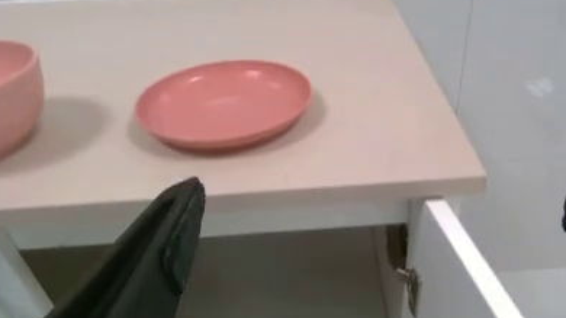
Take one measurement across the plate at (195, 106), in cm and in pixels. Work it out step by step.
Actual size ≈ 16.2 cm
Endpoints: (135, 106), (306, 106)
Apparent size = 306 - 135 = 171 px
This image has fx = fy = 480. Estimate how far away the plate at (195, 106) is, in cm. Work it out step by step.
Distance from the camera = focal length · actual size / apparent size = 480 · 16.2 / 171 = 45.5 cm
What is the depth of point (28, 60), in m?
0.432
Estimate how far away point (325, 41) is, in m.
0.603
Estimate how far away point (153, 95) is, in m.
0.470
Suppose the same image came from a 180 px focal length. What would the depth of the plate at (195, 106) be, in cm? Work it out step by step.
Distance from the camera = focal length · actual size / apparent size = 180 · 16.2 / 171 = 17.1 cm
